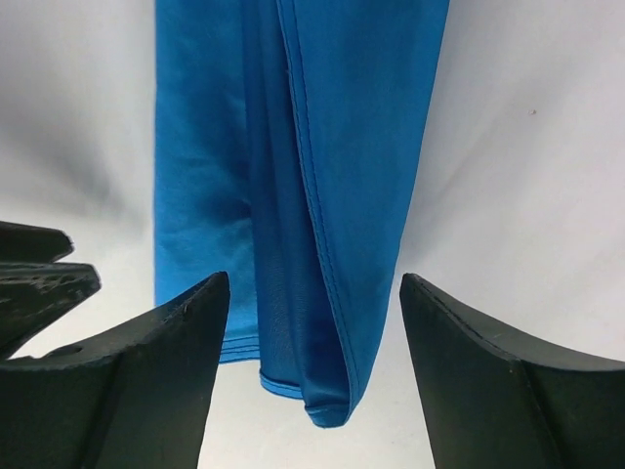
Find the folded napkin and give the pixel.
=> x=293, y=194
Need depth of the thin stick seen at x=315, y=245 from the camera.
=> Not in frame.
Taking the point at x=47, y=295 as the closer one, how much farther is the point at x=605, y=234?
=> About 2 cm.
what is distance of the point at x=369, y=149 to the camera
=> About 13 cm.
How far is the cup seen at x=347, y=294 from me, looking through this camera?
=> No cup in this image.
